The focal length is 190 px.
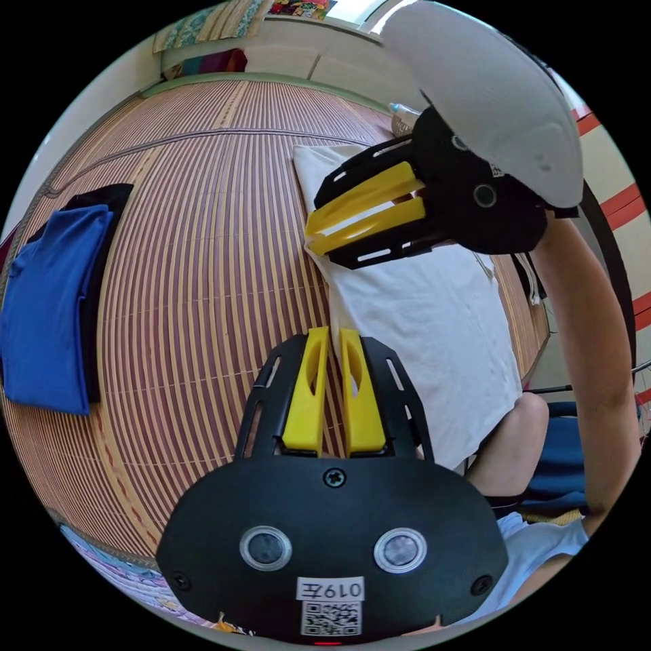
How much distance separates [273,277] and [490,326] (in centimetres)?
60.3

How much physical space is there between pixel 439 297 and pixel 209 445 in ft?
1.538

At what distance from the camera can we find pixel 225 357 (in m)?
0.208

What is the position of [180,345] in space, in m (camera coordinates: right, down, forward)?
(-0.179, 0.017, 0.189)

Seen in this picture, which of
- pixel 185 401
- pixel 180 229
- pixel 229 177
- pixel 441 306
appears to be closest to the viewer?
pixel 185 401

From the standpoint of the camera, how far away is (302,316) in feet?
0.821

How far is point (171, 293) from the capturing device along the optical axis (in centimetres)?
19.4

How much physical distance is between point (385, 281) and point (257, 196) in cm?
26.3

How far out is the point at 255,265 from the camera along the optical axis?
0.243 m

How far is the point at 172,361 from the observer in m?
0.182

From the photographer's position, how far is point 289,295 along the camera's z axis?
0.250 metres

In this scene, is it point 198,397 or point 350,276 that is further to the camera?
point 350,276

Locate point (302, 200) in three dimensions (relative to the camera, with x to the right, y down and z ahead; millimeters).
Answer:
(-47, -233, 293)

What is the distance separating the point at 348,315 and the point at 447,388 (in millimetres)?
265

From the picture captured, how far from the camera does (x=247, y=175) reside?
0.268 m

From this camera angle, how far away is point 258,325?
9.05 inches

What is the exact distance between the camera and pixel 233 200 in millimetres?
249

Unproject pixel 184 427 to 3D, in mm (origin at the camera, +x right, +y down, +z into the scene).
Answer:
(-171, 114, 171)

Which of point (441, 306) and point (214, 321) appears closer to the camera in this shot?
point (214, 321)

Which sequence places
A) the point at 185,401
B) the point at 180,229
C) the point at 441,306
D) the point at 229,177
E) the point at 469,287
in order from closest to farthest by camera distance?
the point at 185,401 → the point at 180,229 → the point at 229,177 → the point at 441,306 → the point at 469,287

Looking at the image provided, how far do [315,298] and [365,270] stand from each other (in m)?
0.092

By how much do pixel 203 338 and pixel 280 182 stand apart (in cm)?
30.6

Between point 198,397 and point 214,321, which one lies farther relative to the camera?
point 214,321
